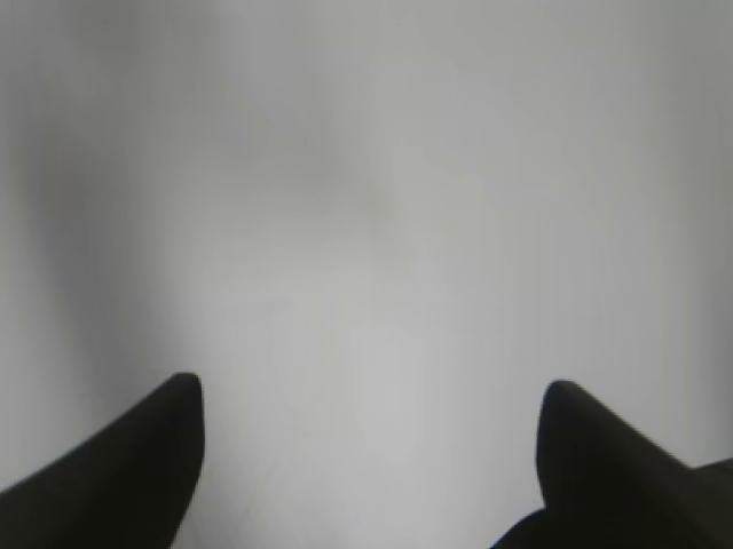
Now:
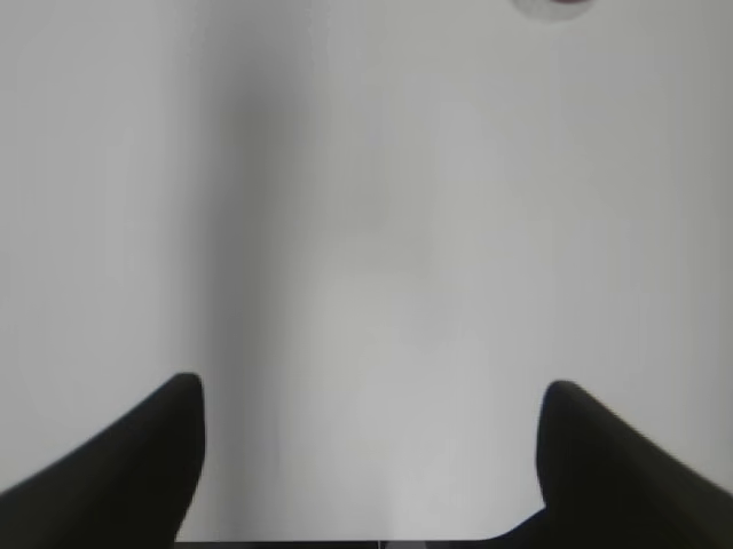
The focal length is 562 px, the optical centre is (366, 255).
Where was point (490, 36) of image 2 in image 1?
out of view
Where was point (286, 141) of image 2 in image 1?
[131, 149]
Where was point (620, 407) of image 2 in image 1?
[596, 389]
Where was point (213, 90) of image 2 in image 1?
[10, 98]
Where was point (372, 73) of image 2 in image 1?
[227, 34]
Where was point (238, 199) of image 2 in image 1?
[87, 240]
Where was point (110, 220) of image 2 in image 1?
out of view
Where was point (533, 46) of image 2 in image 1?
out of view
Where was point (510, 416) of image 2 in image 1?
[476, 426]
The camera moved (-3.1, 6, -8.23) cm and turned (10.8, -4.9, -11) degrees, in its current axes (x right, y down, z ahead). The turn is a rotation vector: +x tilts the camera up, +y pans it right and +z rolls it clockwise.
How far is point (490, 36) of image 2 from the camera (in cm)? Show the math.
In image 1: out of view, so can't triangulate
Depth ≈ 38.2 cm
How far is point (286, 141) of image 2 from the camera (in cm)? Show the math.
In image 1: (131, 149)
Lens distortion: small
With the camera's turn undone = (131, 149) rotated by (-10.8, 4.9, 11) degrees = (203, 221)
Shift in x = 203 − 286 = -83 px
Pixels from centre = 203 − 366 = -163 px
Depth = (focal length × move right − pixels from centre × move ahead) ÷ shift = (562 × (-3.1) − (-163) × (-8.23)) ÷ (-83) = (-1742.2 − 1341.49) ÷ (-83) = -3083.69 ÷ (-83) = 37.2 cm
